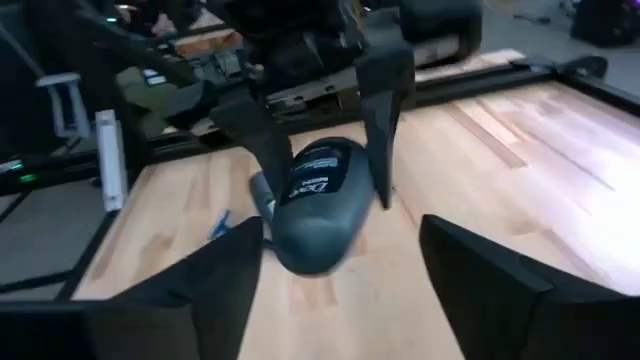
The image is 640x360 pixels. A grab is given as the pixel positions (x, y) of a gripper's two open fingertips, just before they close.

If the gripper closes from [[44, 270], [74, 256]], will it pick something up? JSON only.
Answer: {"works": true}

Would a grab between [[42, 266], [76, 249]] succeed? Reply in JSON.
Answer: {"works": true}

